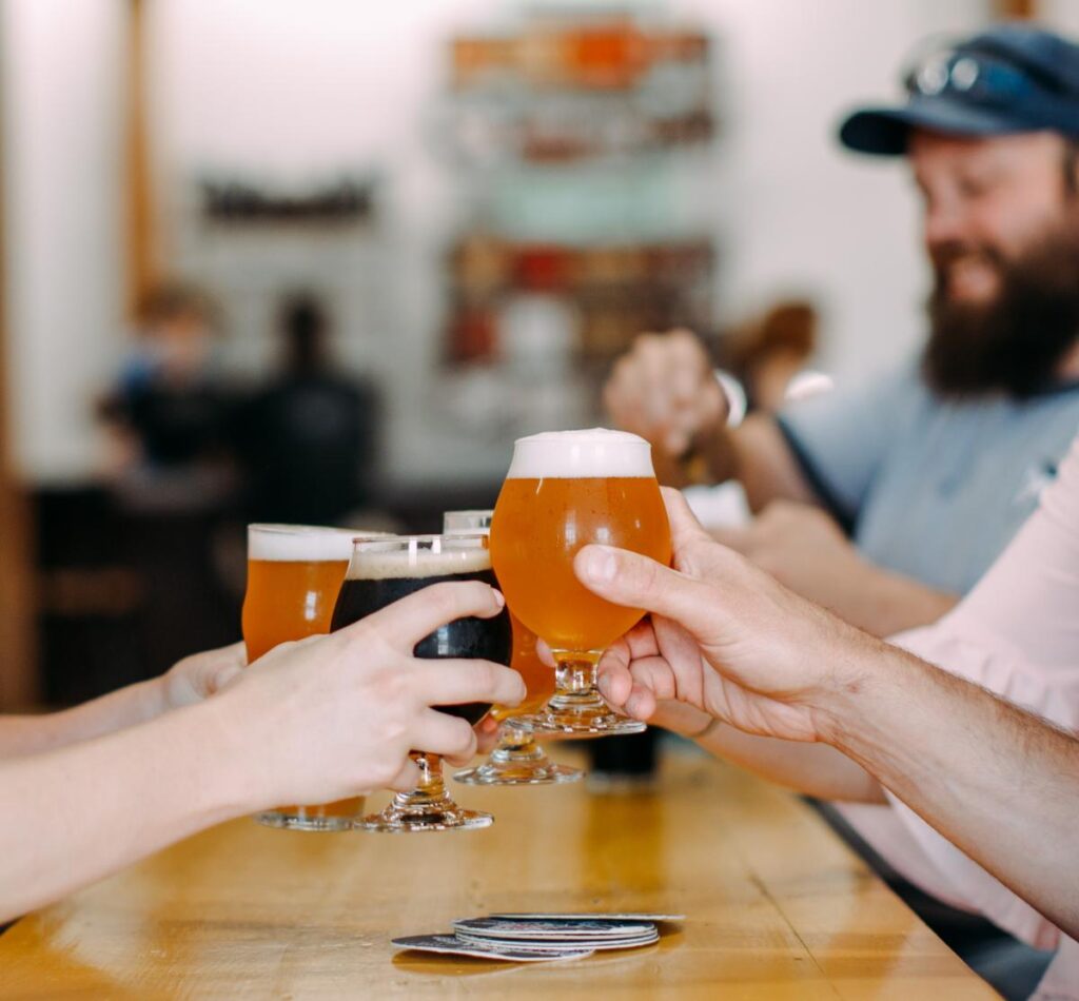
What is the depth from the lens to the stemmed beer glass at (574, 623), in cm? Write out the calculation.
Edges: (580, 429), (580, 738)
Physical size across the line of sight ≈ 27.0 cm
Size in the image = 738 − 429 = 309 px
Focal length ≈ 1450 px
Distance = focal length × physical size ÷ size in the image = 1450 × 27.0 ÷ 309 = 126.7 cm
